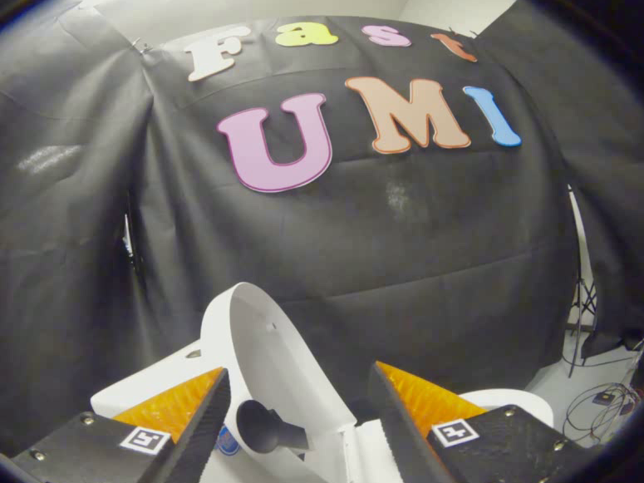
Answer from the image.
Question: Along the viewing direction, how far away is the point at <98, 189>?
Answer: 47.0cm

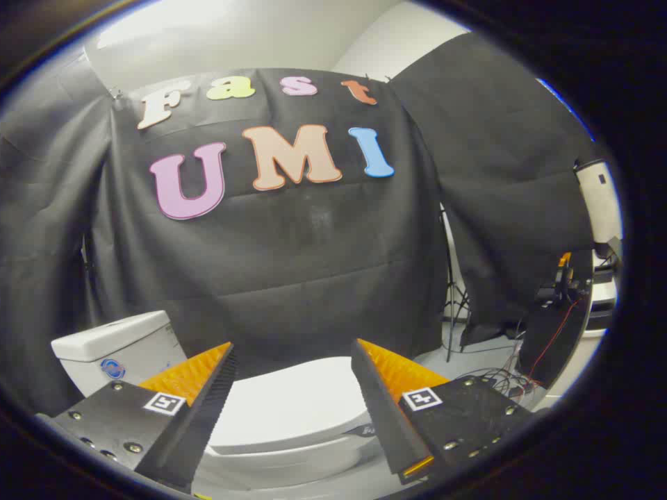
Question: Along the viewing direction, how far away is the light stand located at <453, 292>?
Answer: 114.0cm

